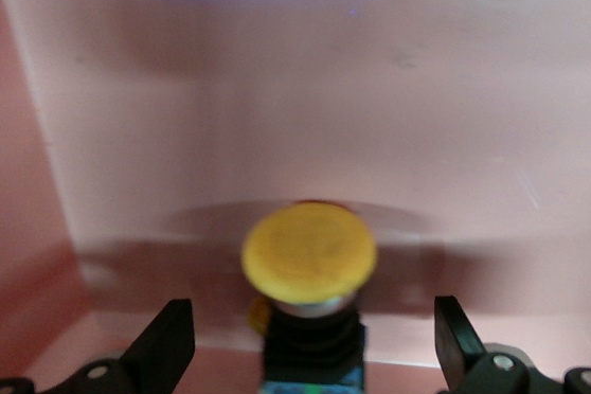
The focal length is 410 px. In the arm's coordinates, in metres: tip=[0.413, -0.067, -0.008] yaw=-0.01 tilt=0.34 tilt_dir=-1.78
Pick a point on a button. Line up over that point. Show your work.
Button: at (308, 308)
Going straight down, the gripper lands at: (314, 304)
Gap right in the picture ~ 0.004 m
Gap up in the picture ~ 0.031 m
Picture right, in the arm's axes = (cos(yaw), sin(yaw)) = (cos(-0.01), sin(-0.01)) = (1.000, -0.010)
Picture up, in the arm's axes = (-sin(yaw), cos(yaw)) = (0.010, 1.000)
Move = gap right * picture right + gap up * picture up = 0.004 * (1.000, -0.010) + 0.031 * (0.010, 1.000) = (0.004, 0.031) m
Goal = tip + move = (0.413, -0.067) + (0.004, 0.031) = (0.417, -0.036) m
Distance to move = sqrt(0.004**2 + 0.031**2) = 0.031 m
Lined up before moving (within 0.02 m)? 0.031 >= 0.02, so no
